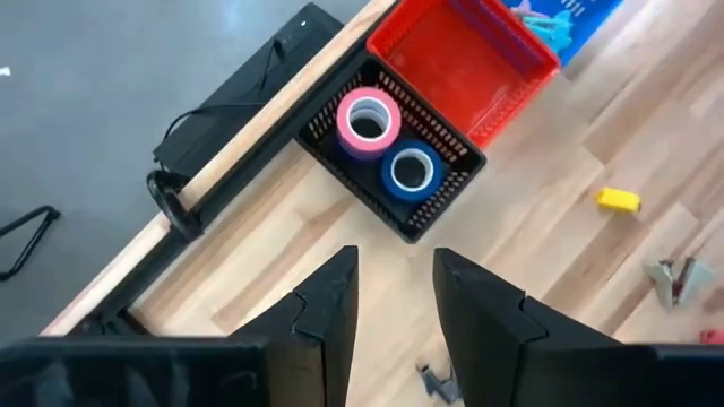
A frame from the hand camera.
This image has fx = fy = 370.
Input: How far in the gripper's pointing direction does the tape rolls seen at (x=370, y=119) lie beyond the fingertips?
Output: 30.3 cm
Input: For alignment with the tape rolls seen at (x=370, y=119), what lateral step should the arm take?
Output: left 0.5 cm
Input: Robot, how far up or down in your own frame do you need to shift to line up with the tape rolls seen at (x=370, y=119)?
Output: up 1.0 cm
